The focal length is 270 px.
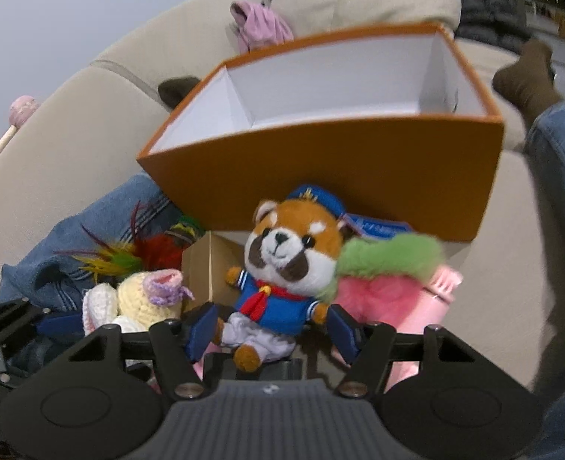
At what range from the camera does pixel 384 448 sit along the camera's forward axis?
0.04m

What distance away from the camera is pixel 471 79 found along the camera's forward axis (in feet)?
0.51

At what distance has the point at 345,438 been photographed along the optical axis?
0.133 ft

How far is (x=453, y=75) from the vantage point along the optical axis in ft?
0.70

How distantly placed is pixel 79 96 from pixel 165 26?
0.809ft

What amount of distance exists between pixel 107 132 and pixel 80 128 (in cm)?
5.0

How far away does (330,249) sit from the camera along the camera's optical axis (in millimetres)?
178

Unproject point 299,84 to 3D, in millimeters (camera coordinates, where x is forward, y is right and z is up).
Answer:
(350, 25, 199)

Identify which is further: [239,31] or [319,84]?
[239,31]

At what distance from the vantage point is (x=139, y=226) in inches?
11.47

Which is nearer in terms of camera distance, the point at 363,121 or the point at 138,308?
the point at 363,121

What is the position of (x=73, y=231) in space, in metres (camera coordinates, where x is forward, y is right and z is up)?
(0.254, -0.234, 0.002)

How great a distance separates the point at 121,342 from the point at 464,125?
18.4 centimetres

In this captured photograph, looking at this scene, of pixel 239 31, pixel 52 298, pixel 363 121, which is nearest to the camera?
pixel 363 121

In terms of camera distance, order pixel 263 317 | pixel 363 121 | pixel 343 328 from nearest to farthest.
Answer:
pixel 343 328, pixel 363 121, pixel 263 317

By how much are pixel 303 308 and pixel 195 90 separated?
0.30 metres

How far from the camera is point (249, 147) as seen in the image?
0.641 feet

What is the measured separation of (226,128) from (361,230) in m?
0.27

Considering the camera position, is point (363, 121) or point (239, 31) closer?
point (363, 121)

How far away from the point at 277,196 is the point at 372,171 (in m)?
0.09

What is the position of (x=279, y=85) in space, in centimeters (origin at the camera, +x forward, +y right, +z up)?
(36.1, -0.3, 20.4)

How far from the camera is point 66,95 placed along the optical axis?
0.34 m

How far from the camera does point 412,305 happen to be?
15.4 centimetres
